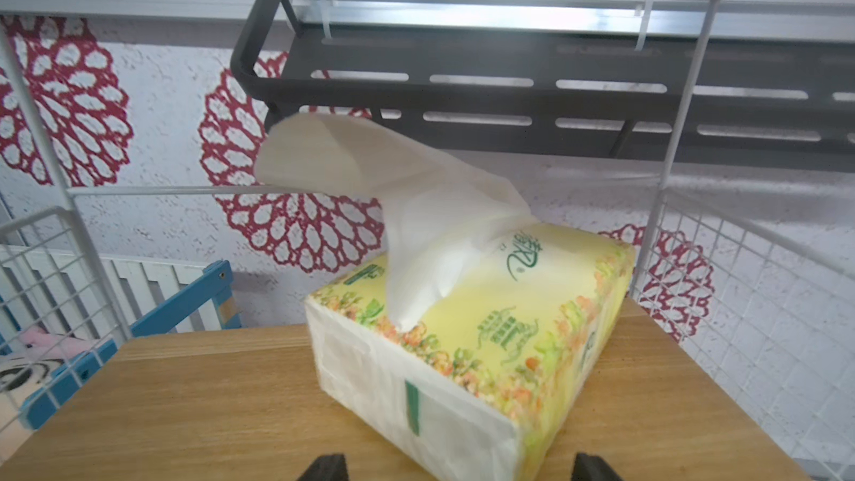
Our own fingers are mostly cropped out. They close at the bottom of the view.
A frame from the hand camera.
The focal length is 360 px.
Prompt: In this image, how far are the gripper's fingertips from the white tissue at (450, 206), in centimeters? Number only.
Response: 8.6

